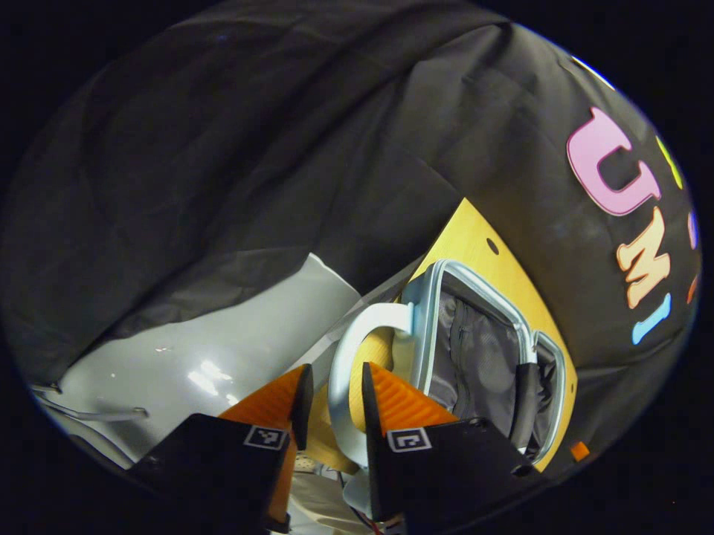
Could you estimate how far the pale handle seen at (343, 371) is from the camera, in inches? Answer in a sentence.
The pale handle seen at (343, 371) has a depth from the camera of 5.1 in.
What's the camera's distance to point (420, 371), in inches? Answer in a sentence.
Looking through the camera, point (420, 371) is about 5.8 in away.
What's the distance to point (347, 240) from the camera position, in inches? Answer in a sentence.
The distance from the camera to point (347, 240) comes out to 36.1 in.
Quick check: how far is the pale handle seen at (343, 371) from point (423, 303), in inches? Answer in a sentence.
As the crow flies, the pale handle seen at (343, 371) to point (423, 303) is 3.3 in.
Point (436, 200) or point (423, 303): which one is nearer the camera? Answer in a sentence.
Measured from the camera, the closer of point (436, 200) and point (423, 303) is point (423, 303).
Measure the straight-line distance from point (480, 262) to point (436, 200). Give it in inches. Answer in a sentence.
From point (480, 262) to point (436, 200) it is 12.5 in.
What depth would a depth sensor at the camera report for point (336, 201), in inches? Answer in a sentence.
Seen from the camera, point (336, 201) lies at a depth of 31.6 in.
